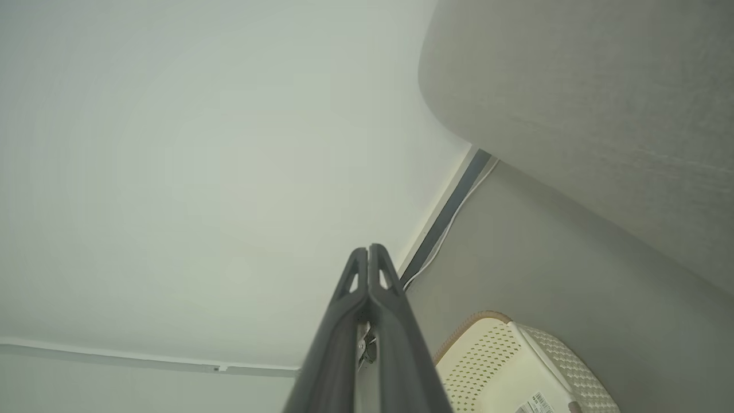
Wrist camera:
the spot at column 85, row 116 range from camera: 20 inches
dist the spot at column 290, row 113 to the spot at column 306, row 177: 6 inches
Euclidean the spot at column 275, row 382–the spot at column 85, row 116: 35 inches
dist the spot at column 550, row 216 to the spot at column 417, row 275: 17 inches
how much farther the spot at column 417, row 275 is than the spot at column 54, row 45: 18 inches
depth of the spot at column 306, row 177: 26 inches
